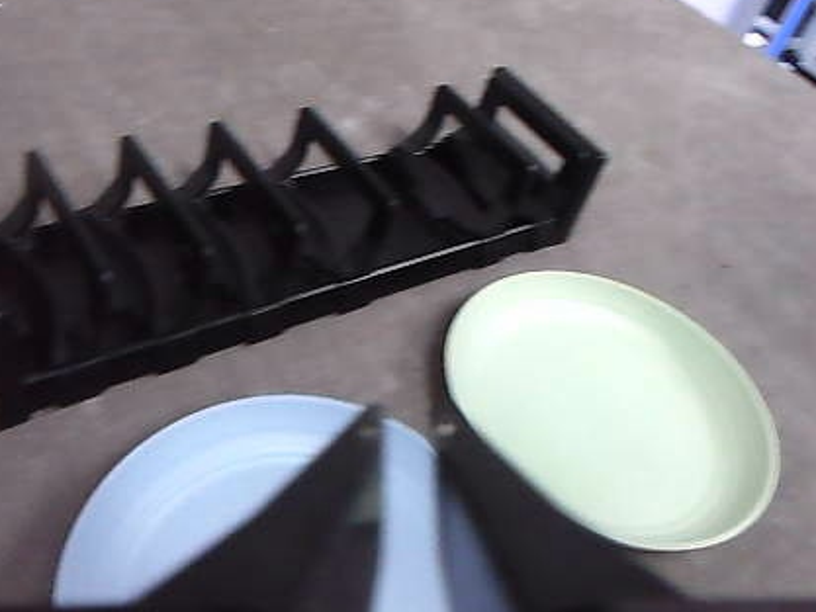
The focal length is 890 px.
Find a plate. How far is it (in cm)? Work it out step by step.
Location: (591, 384)
Edges: (489, 286), (747, 525)
Size in pixels = sqrt((747 - 489)^2 + (525 - 286)^2) = 352 px
Actual size: about 20.0 cm
Distance from the camera = focal length * actual size / size in pixels = 890 * 20.0 / 352 = 50.6 cm
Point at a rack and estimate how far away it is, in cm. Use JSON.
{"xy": [161, 300], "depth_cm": 48.7}
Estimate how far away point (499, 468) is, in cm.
10.6
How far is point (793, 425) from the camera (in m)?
0.563
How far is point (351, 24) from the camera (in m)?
0.814
